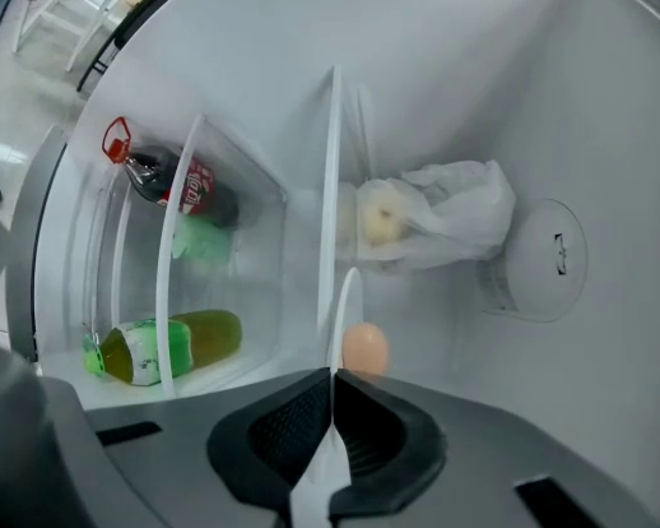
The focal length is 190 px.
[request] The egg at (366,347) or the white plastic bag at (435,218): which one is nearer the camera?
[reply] The egg.
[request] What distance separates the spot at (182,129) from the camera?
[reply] 23 centimeters.
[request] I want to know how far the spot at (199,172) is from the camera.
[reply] 29 centimeters.
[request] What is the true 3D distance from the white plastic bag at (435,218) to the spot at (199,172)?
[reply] 38 centimeters.
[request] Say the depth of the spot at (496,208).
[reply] 16 centimeters.
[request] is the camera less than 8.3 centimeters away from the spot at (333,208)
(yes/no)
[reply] No.
